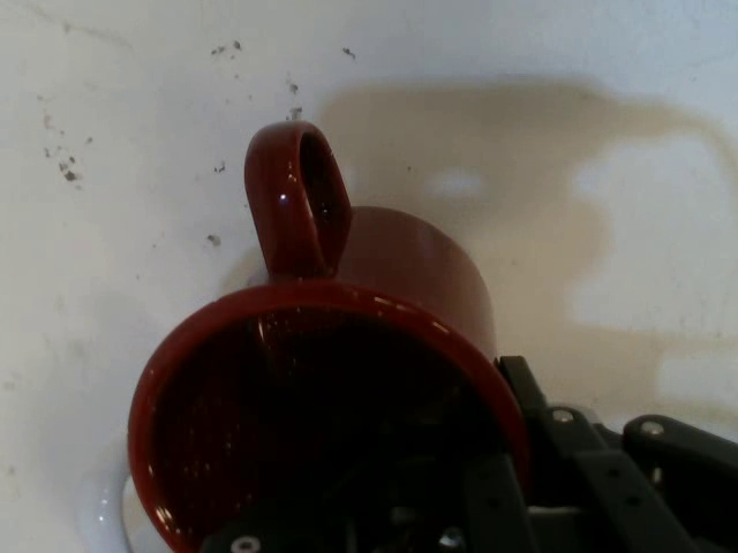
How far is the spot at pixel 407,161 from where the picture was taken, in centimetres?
~24.6 centimetres
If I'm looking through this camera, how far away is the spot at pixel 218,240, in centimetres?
~27.0 centimetres
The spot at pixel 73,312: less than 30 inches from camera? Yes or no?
Yes
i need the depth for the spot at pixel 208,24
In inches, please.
~9.8 inches
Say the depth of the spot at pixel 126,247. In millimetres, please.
~279 millimetres
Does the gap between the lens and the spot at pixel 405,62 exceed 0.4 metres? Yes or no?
No
